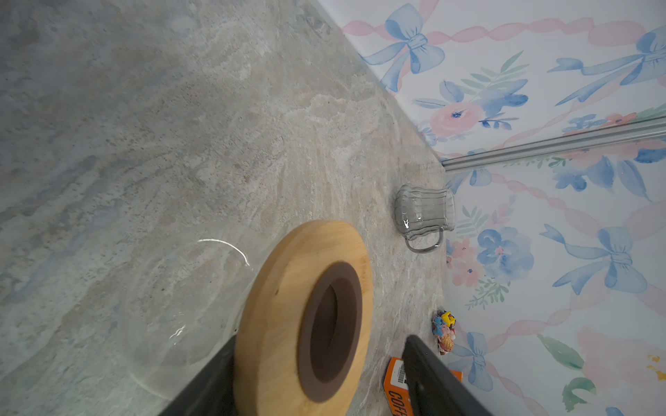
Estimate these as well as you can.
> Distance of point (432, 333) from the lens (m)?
0.600 m
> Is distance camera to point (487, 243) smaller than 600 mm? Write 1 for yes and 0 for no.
0
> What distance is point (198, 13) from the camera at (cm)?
19.9 cm
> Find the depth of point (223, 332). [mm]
200 mm
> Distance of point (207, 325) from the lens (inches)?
7.5 in
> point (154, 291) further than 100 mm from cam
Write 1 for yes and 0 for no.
1
